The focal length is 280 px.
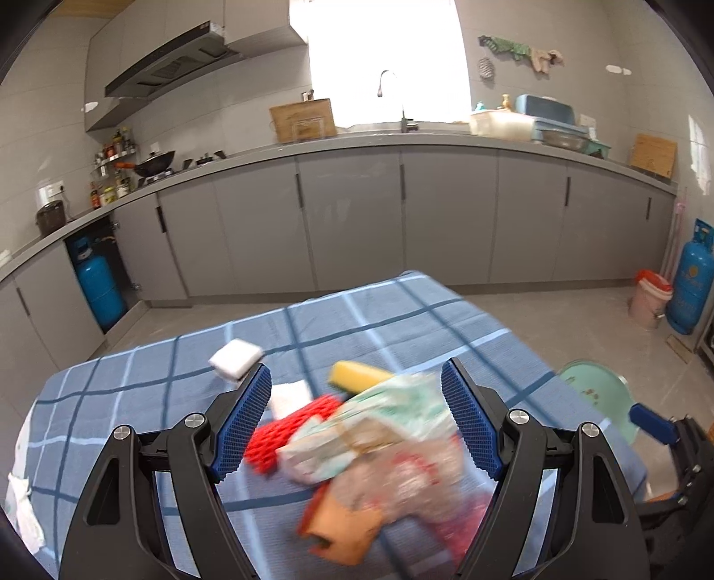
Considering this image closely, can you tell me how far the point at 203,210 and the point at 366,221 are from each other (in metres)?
0.792

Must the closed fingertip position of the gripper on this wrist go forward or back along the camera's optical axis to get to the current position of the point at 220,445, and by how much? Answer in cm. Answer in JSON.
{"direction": "back", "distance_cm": 6.7}

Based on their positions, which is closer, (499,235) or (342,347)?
(342,347)

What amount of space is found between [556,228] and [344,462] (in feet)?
4.620

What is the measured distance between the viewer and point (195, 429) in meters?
0.064

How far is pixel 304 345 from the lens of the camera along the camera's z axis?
0.381 m

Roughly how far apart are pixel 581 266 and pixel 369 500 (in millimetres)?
1628

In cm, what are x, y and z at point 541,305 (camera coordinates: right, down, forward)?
(96.0, 6.4, 117.4)

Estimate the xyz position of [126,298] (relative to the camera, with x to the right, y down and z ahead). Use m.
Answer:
(-1.545, 0.039, 1.404)

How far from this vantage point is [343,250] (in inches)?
48.46

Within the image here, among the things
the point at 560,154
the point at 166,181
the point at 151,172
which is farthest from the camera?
the point at 151,172

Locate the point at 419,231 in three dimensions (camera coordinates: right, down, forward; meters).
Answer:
(0.285, -0.266, 1.159)

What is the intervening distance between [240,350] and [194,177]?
1.143 meters

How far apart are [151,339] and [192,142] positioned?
1.330 m

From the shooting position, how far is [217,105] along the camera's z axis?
4.401ft

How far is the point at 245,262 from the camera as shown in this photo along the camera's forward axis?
4.252 ft

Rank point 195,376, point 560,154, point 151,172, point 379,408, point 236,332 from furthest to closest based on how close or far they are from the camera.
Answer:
point 151,172, point 560,154, point 236,332, point 195,376, point 379,408

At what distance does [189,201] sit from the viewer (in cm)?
113.9

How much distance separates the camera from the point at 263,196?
1.121m

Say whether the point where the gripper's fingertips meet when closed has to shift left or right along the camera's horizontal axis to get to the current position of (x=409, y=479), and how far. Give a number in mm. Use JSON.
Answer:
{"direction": "right", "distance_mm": 38}

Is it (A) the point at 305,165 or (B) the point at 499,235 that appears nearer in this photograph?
(A) the point at 305,165

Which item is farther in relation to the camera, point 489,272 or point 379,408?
point 489,272

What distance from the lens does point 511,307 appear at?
1.192m

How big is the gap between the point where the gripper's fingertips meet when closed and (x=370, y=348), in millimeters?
240

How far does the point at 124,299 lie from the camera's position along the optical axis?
4.570ft

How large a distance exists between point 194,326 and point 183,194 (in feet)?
2.305

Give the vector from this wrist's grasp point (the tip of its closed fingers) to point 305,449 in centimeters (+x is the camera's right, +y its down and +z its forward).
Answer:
(-3.5, 8.1, 4.8)
